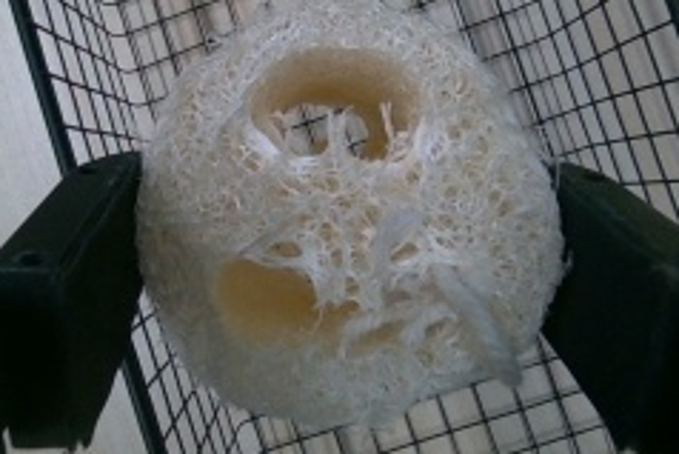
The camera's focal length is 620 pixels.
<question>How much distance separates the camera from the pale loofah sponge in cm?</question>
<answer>around 7.8 cm</answer>
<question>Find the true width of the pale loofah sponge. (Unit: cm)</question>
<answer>around 5.5 cm</answer>
